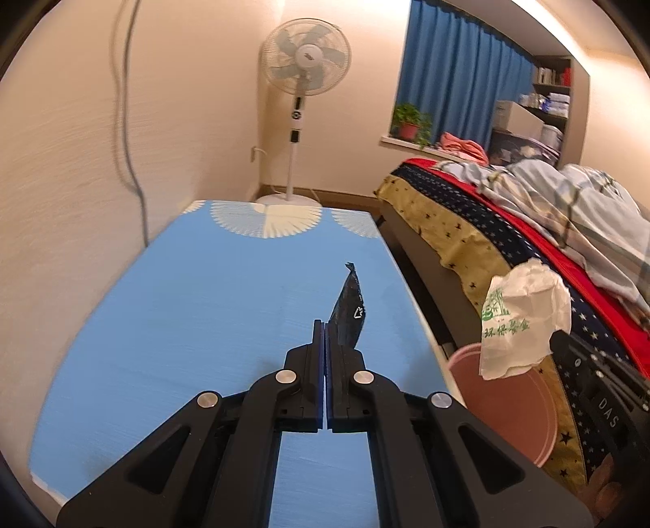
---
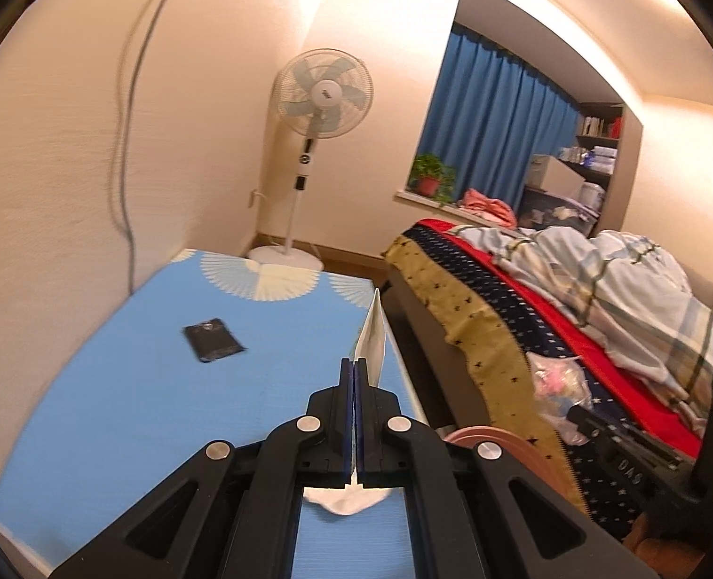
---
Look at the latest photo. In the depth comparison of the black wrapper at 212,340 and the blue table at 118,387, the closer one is the blue table.
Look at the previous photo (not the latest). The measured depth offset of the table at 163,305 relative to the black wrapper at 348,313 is 14.5 centimeters.
